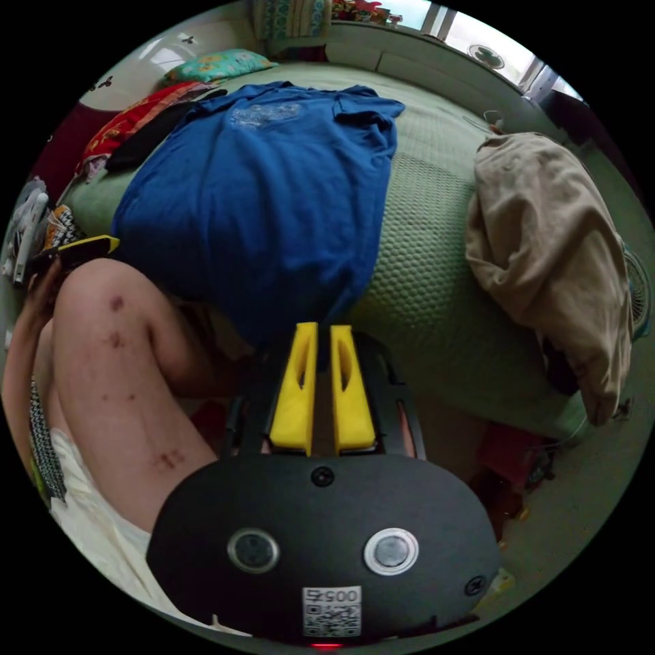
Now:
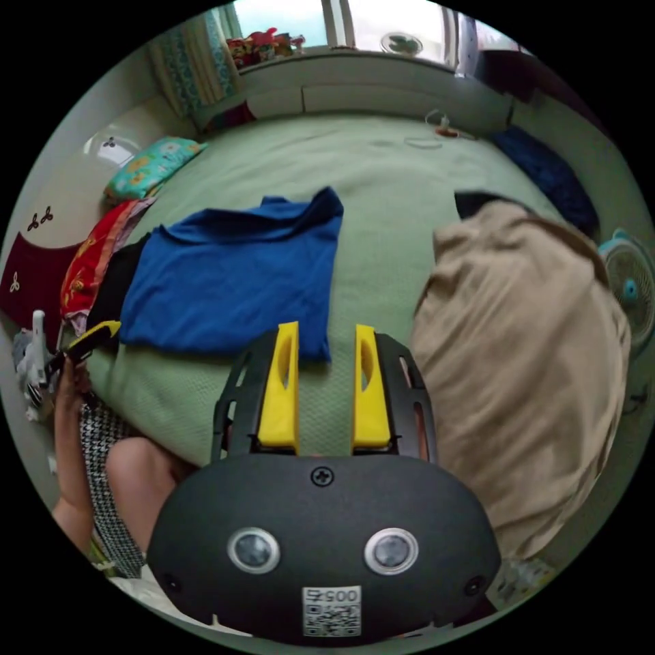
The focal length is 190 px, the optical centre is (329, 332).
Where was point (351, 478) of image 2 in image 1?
on the gripper
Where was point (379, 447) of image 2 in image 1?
on the gripper
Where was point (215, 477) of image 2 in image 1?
on the gripper
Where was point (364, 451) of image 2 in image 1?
on the gripper
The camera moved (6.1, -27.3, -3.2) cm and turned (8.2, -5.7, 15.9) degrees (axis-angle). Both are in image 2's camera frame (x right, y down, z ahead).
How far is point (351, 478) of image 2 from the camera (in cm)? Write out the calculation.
Match in image 1: it moves with the camera, so can't triangulate
Depth ≈ 4.4 cm
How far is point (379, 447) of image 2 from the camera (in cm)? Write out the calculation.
Match in image 1: it moves with the camera, so can't triangulate
Depth ≈ 6.1 cm
